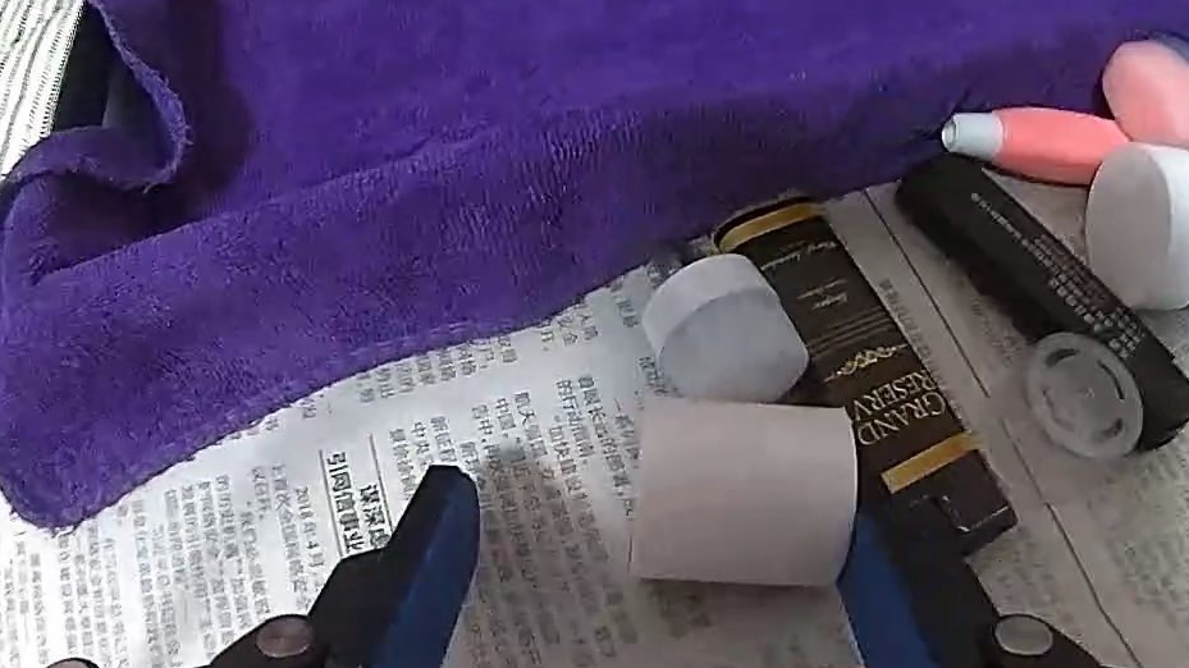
Let's figure out how wide the small white roll seen at (745, 494) is. I need it in inches.
Answer: ~1.2 inches
how far between the small white roll seen at (745, 494) and the purple towel seen at (667, 4)
I need it in inches.
Answer: ~5.3 inches
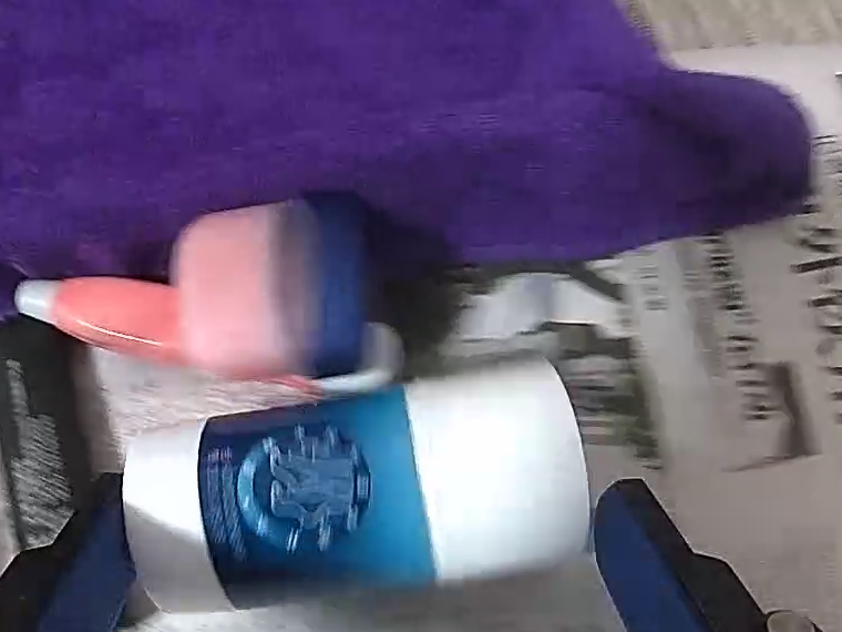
Let's figure out how wide the bottle seen at (445, 478) is. I need it in inches.
Answer: ~1.2 inches
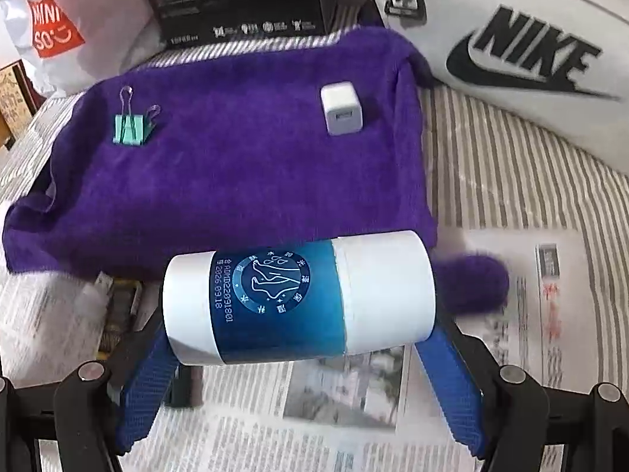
Let's figure out how wide the white charger is. I need it in inches.
Answer: ~1.1 inches
